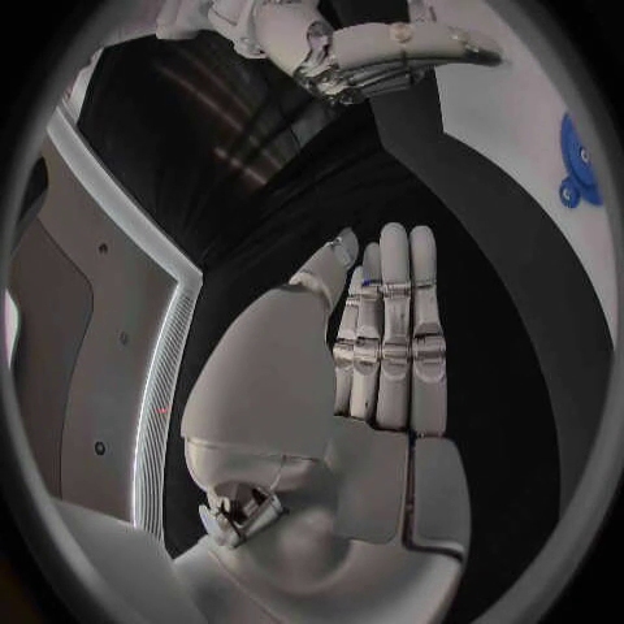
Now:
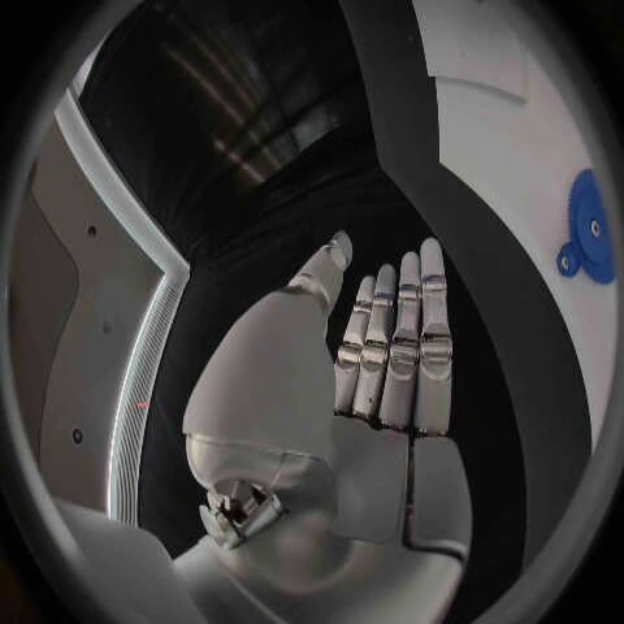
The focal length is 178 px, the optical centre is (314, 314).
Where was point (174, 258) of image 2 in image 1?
[186, 265]
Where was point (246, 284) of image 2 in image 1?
[258, 281]
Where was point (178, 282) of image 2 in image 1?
[192, 289]
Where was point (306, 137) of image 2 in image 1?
[305, 133]
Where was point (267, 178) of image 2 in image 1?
[269, 179]
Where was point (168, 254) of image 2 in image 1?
[180, 262]
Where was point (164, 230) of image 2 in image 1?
[174, 241]
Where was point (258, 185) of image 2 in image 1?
[260, 187]
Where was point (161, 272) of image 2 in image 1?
[175, 280]
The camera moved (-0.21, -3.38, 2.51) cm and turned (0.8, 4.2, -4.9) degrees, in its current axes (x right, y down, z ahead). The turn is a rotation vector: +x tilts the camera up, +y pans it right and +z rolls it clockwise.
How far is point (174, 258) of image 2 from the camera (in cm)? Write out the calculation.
In image 1: (186, 265)
Lens distortion: too large to triangulate
Depth ≈ 116.4 cm
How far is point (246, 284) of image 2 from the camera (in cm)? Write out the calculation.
In image 1: (258, 281)
Lens distortion: small
Without the rotation = (258, 281) rotated by (-0.8, -4.2, 4.9) degrees = (247, 277)
Shift in y = 277 − 284 = -7 px, too small to triangulate
Depth ≈ 90.4 cm
